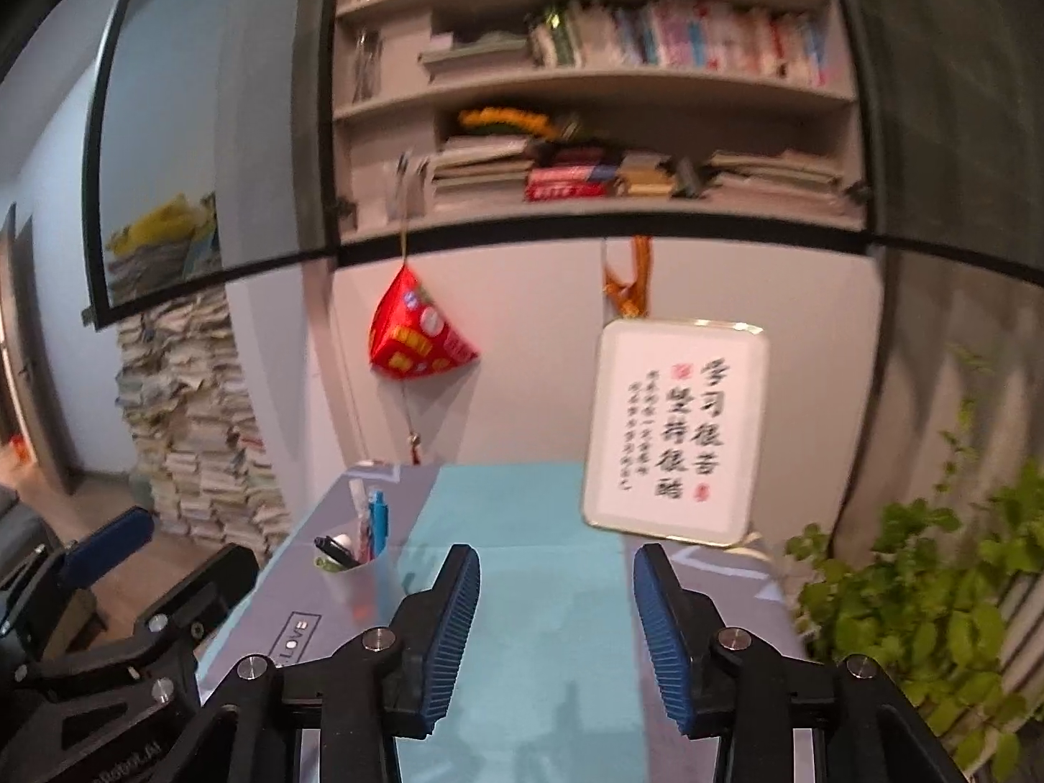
For a two-finger grasp, how wide is the framed sign at (x=679, y=392)?
Answer: Approximately 188 millimetres.
From the camera's point of view, is the red bag at (x=412, y=339) or the framed sign at (x=679, y=392) farther away?
Answer: The red bag.
Estimate how far from the lens the green plant at (x=919, y=609) is.
Answer: Approximately 429 millimetres.
